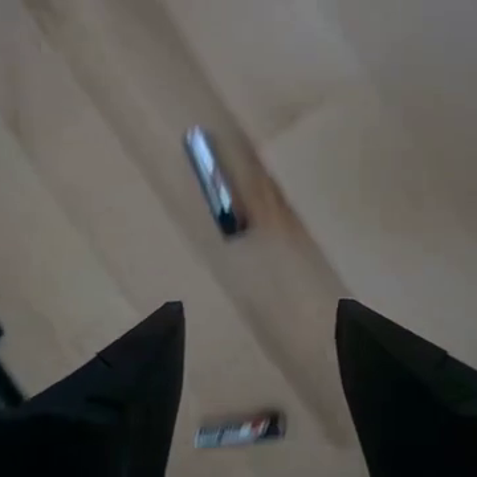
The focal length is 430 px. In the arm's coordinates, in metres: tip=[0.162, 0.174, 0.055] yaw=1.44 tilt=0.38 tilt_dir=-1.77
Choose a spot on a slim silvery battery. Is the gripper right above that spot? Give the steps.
Slim silvery battery: pixel (211, 179)
Where the gripper would land: (304, 238)
Error right in the picture ~ -0.038 m
Error up in the picture ~ 0.021 m
Picture right, in the arm's axes = (cos(yaw), sin(yaw)) = (cos(1.44), sin(1.44)) = (0.130, 0.991)
Picture up, in the arm's axes = (-sin(yaw), cos(yaw)) = (-0.991, 0.130)
Move = error right * picture right + error up * picture up = -0.038 * (0.130, 0.991) + 0.021 * (-0.991, 0.130) = (-0.026, -0.035) m
Goal = tip + move = (0.162, 0.174) + (-0.026, -0.035) = (0.136, 0.139) m
Distance to move = sqrt((-0.026)**2 + (-0.035)**2) = 0.044 m
Lined up (within 0.02 m)? 0.044 >= 0.02, so no
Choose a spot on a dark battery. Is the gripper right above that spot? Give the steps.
Dark battery: pixel (237, 428)
Where the gripper would land: (304, 238)
Error right in the picture ~ -0.025 m
Error up in the picture ~ -0.096 m
Picture right, in the arm's axes = (cos(yaw), sin(yaw)) = (cos(1.44), sin(1.44)) = (0.130, 0.991)
Picture up, in the arm's axes = (-sin(yaw), cos(yaw)) = (-0.991, 0.130)
Move = error right * picture right + error up * picture up = -0.025 * (0.130, 0.991) + (-0.096) * (-0.991, 0.130) = (0.092, -0.037) m
Goal = tip + move = (0.162, 0.174) + (0.092, -0.037) = (0.254, 0.137) m
Distance to move = sqrt(0.092**2 + (-0.037)**2) = 0.099 m
Lined up (within 0.02 m)? 0.099 >= 0.02, so no
